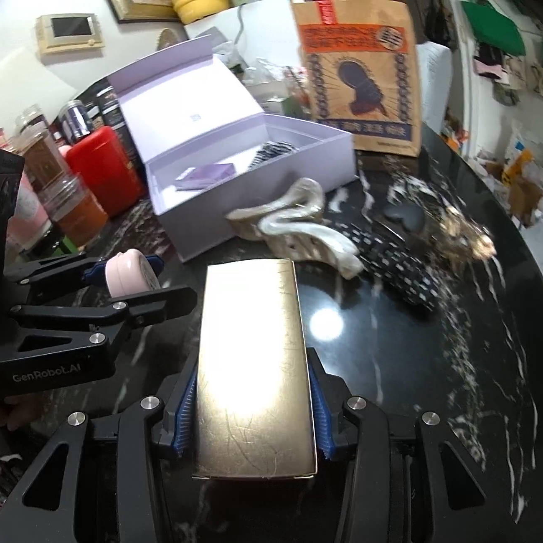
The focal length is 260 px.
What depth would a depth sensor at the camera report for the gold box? 3.8 in
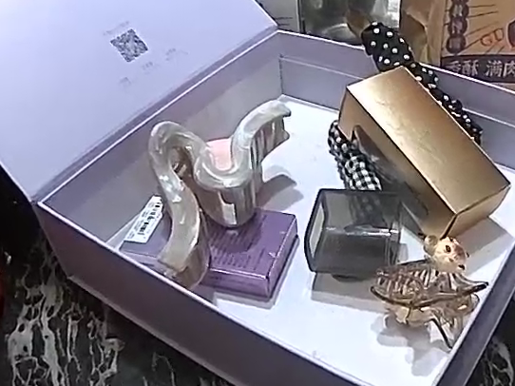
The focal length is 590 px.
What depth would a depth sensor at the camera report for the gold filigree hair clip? 10.5 in
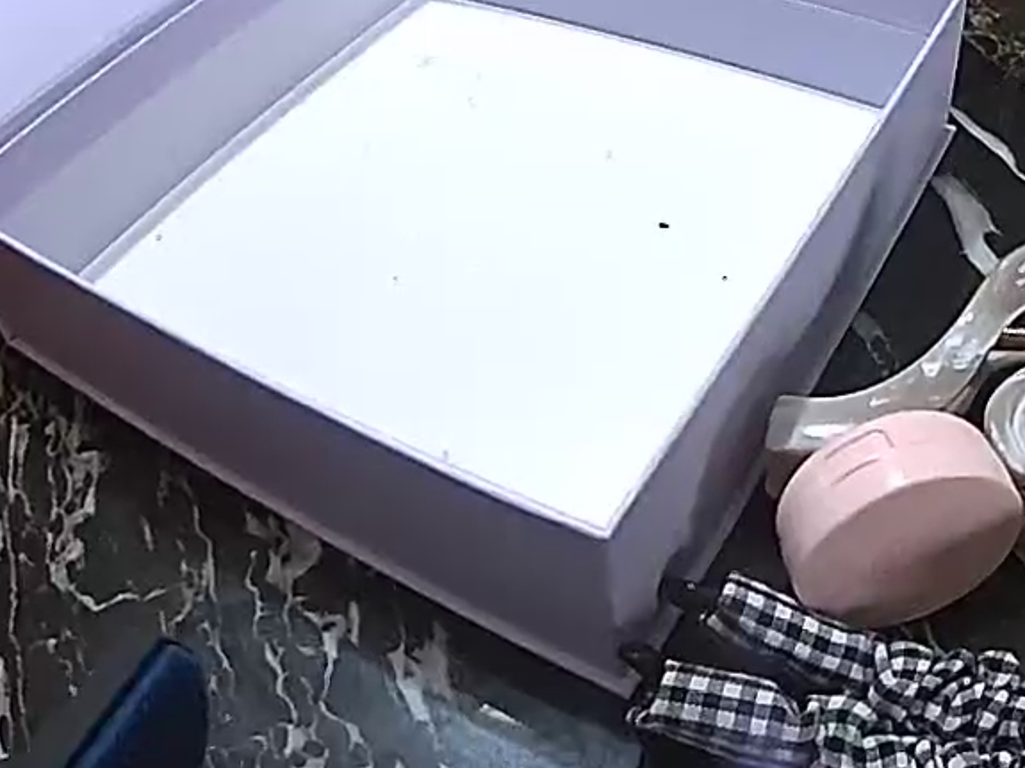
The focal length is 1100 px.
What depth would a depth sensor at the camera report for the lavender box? 12.7 in
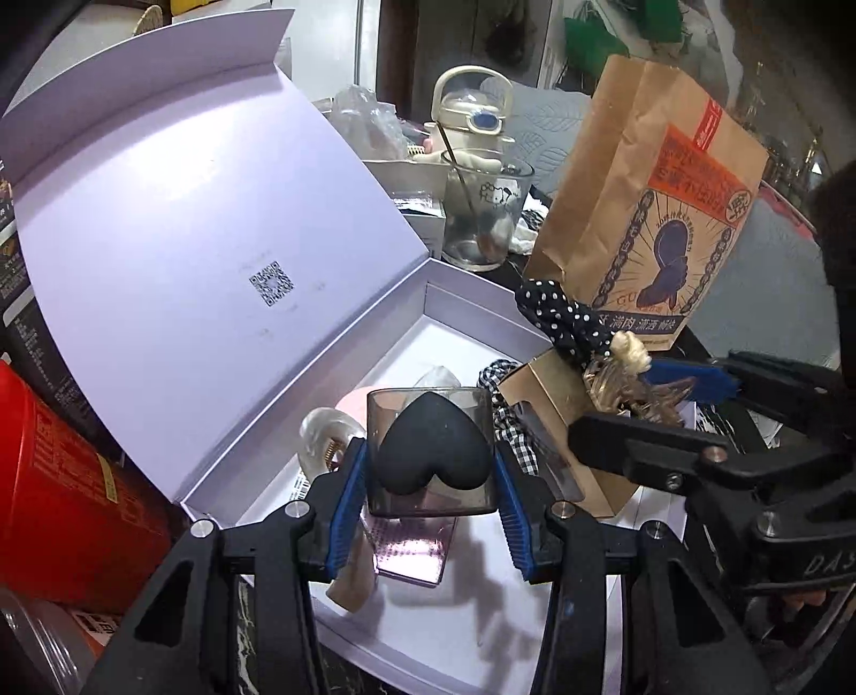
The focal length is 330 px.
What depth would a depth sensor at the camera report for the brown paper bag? 6.0 in
